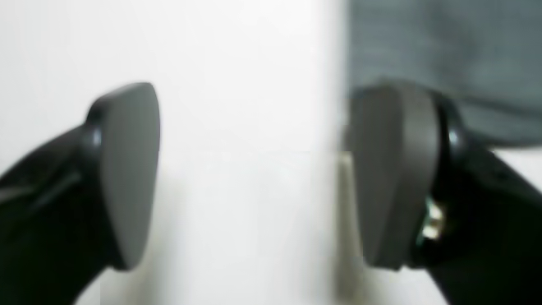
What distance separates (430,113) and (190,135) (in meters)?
0.09

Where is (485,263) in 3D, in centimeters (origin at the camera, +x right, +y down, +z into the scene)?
(3.6, 1.9, 7.6)

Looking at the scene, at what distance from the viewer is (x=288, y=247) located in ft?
0.50

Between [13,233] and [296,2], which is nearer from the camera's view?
[13,233]

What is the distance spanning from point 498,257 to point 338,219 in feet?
0.25

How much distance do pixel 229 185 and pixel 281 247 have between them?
1.08 inches

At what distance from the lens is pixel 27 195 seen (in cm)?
7.0

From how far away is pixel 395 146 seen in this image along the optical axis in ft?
0.27

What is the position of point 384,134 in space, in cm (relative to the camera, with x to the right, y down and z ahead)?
(2.3, -0.4, 8.9)

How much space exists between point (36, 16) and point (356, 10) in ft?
0.38

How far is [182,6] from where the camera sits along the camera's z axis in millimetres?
146

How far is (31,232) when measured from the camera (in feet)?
0.23

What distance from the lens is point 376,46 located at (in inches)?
5.25

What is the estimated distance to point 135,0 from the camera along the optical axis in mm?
150

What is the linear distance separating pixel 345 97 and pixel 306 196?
0.04 meters

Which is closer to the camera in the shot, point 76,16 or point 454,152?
point 454,152

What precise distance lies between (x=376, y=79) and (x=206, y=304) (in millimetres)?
100

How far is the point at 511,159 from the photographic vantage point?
0.432 ft

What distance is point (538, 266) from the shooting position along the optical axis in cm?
6.6

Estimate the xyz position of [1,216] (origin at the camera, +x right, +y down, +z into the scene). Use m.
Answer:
(-0.039, 0.009, 0.064)

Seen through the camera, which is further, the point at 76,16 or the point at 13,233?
the point at 76,16
